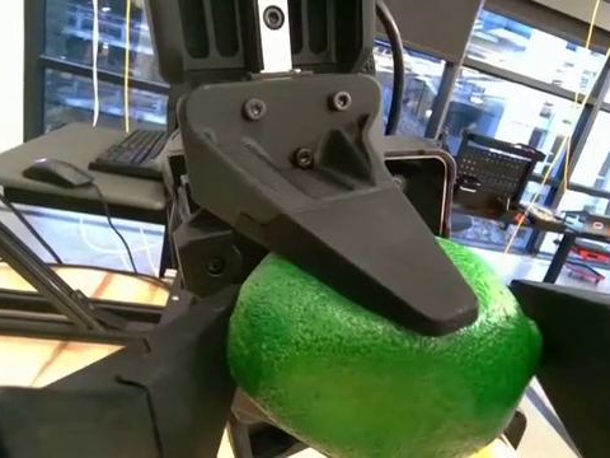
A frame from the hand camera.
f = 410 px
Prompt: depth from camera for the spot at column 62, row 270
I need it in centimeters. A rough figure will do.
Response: 68 cm

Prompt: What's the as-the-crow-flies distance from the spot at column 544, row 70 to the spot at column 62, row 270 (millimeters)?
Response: 3998 mm

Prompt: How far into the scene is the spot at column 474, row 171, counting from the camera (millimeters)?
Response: 2175 mm

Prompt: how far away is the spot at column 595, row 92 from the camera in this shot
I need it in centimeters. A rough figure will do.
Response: 353 cm

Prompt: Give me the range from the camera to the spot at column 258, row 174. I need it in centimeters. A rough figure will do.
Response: 10 cm

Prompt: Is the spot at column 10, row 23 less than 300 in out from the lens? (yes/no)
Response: Yes

